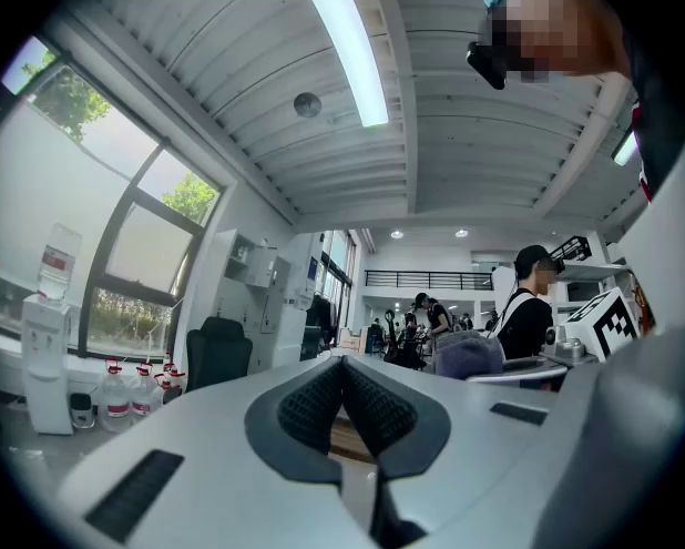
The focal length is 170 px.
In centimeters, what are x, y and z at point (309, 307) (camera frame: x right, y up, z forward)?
(-72.4, -73.9, 364.7)

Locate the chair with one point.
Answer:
(216,352)

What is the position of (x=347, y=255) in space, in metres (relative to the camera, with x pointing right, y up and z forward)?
(0.183, 0.692, 6.103)

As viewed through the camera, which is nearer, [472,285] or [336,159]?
[336,159]

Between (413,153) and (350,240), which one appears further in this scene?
(350,240)

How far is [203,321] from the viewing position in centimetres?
118.5

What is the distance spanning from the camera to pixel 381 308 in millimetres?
6726

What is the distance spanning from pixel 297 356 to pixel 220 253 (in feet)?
5.672

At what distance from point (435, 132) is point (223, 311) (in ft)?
8.536

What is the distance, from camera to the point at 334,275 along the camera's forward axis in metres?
5.455

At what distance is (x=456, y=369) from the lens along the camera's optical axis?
0.142m

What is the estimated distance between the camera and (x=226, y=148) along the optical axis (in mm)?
1417

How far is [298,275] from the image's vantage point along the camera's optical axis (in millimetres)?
3213

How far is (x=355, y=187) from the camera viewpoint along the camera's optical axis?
7.200 ft

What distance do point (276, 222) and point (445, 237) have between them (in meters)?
6.051

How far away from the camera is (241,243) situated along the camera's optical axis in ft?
5.163

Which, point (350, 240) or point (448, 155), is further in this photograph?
point (350, 240)

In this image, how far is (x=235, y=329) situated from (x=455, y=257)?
7158 mm
